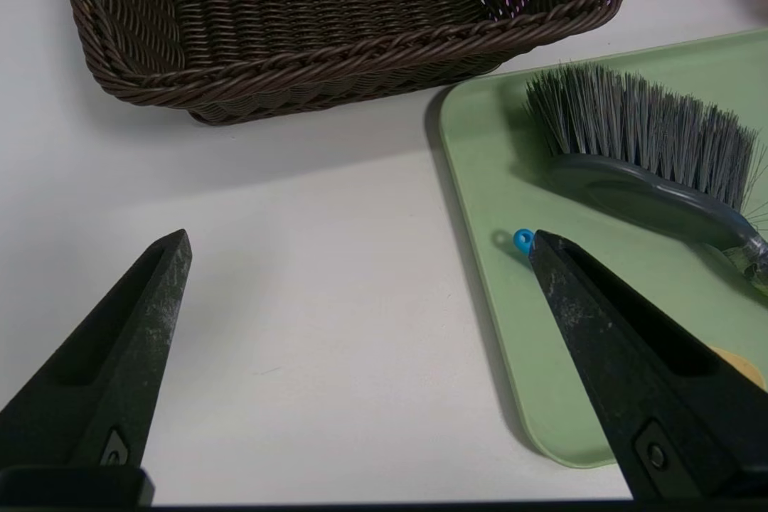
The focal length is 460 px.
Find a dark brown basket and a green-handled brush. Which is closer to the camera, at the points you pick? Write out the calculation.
Dark brown basket: at (243, 75), depth ≈ 23.4 cm
Green-handled brush: at (657, 153), depth ≈ 28.5 cm
Comparison: 23.4 < 28.5
Closer to the camera: dark brown basket
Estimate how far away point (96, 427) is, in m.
0.07
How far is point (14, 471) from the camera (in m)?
0.06
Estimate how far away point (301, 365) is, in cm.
29.7
